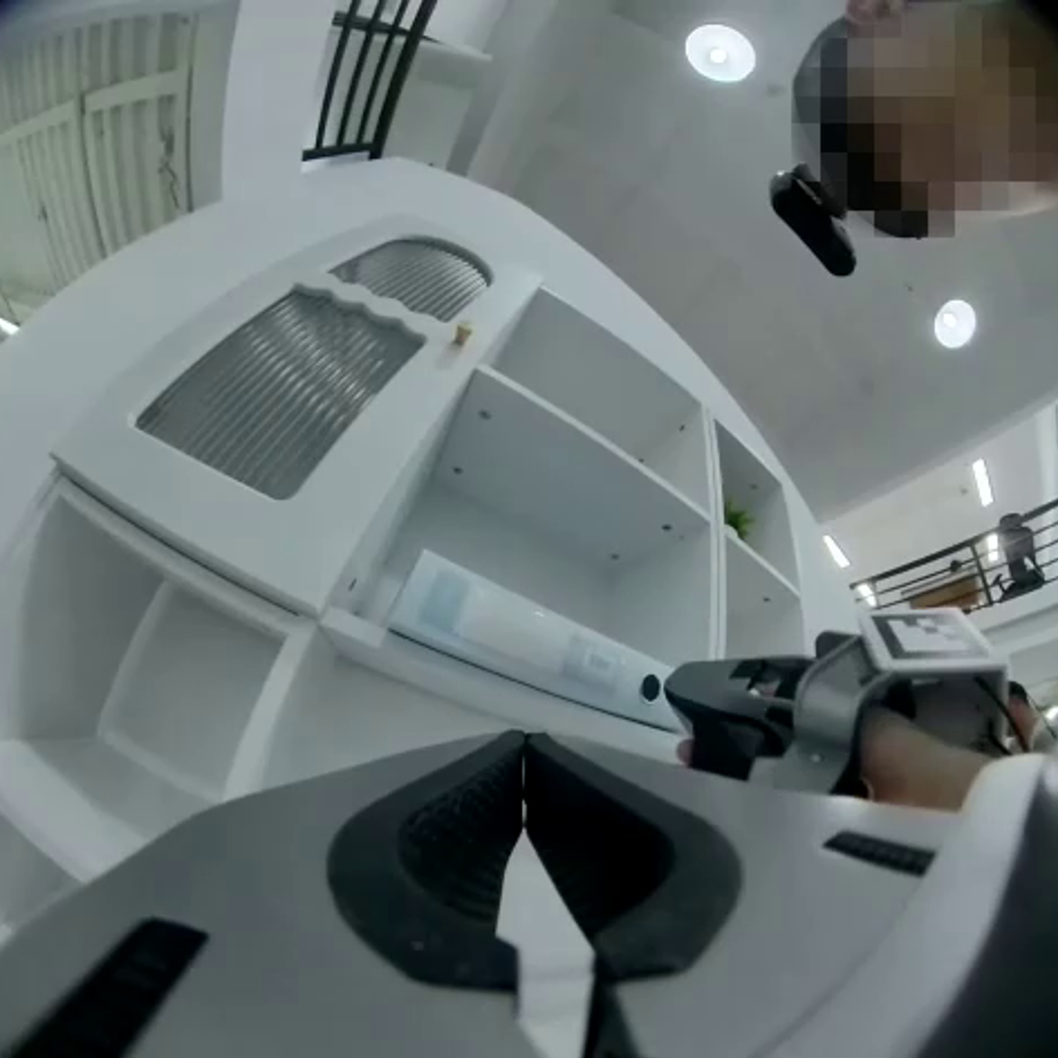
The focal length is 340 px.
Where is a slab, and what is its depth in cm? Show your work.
Pixel: (516, 628)
Edges: (525, 685), (555, 613)
Span in pixels = sqrt((555 - 525)^2 + (685 - 613)^2) = 78 px
Physical span: about 6.1 cm
Depth = focal length * physical span / span in pixels = 340 * 6.1 / 78 = 26.6 cm
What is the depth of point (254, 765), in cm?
16.4
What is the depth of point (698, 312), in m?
2.916
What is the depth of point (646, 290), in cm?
288.6
